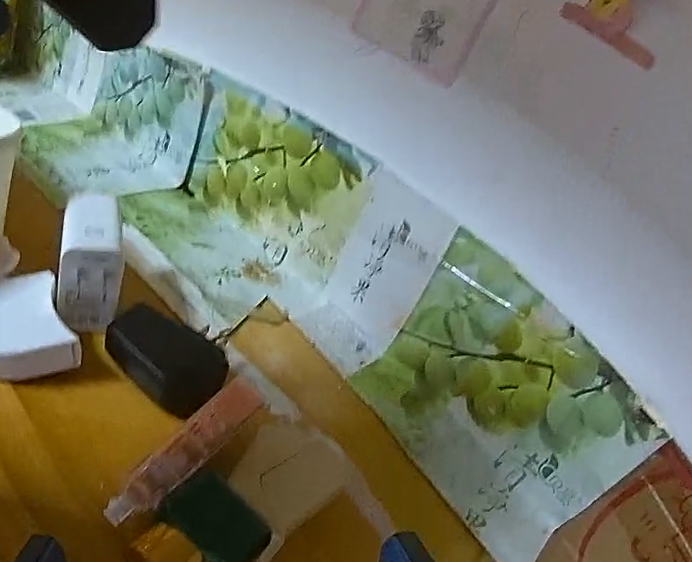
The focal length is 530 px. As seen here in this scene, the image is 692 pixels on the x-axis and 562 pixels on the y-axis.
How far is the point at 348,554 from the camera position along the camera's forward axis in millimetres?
211

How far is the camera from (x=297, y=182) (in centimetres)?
34.2

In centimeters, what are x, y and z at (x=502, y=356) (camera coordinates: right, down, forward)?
(8.7, 3.7, 28.1)

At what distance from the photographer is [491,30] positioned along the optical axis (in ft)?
0.812

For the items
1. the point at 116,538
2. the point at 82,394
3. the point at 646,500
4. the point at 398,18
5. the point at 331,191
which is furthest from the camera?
the point at 331,191

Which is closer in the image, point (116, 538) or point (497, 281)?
point (116, 538)

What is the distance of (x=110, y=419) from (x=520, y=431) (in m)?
0.220

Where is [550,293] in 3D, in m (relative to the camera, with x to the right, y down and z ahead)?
(0.106, 0.002, 0.260)

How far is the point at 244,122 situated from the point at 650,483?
0.337 metres

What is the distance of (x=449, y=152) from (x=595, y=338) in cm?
12.1

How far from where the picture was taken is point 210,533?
0.511ft

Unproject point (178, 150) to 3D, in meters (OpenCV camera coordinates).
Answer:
(-0.127, -0.109, 0.399)

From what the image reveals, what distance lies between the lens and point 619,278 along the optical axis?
0.237 meters

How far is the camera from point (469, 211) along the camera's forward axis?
279 millimetres

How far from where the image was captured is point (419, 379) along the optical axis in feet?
1.046

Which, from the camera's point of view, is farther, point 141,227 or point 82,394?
point 141,227

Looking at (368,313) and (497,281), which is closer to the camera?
(497,281)

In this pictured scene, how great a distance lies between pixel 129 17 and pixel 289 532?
187mm

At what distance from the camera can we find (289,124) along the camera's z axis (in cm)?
33.4

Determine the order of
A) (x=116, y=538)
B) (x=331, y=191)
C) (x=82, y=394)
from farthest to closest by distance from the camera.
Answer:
(x=331, y=191)
(x=82, y=394)
(x=116, y=538)

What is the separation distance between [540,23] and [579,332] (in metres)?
0.155

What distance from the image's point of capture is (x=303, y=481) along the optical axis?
8.08 inches

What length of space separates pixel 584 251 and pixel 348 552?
18.4 cm
